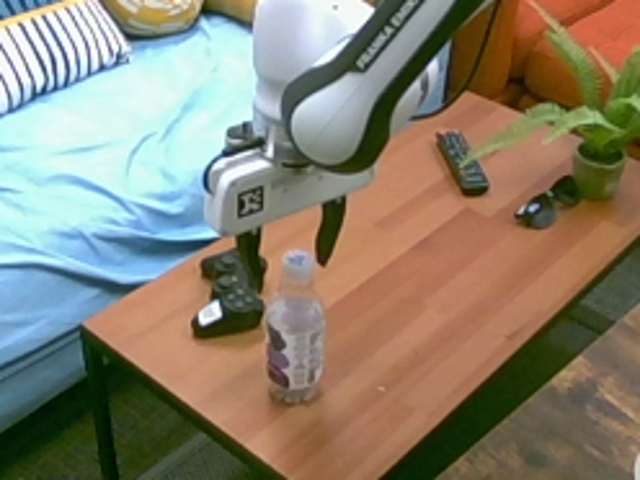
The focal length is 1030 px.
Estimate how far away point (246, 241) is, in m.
1.07
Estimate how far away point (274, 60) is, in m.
0.96
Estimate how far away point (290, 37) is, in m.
0.94
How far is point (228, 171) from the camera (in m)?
1.01
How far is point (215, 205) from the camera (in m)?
1.02
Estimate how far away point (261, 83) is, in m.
0.98
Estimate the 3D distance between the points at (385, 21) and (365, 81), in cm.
5.3
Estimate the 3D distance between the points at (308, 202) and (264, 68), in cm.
17.4
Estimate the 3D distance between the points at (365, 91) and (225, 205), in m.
0.23
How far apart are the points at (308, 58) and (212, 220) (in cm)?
19.7
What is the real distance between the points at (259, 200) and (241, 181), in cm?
3.7
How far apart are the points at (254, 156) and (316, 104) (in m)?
0.18
